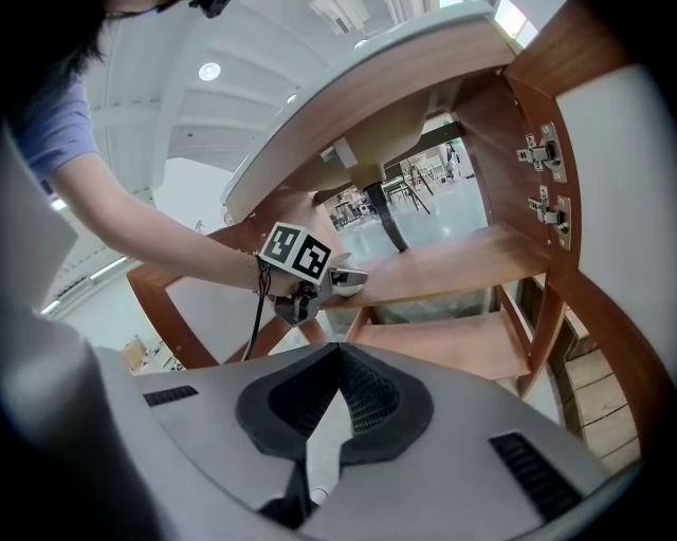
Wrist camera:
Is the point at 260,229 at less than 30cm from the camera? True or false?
false
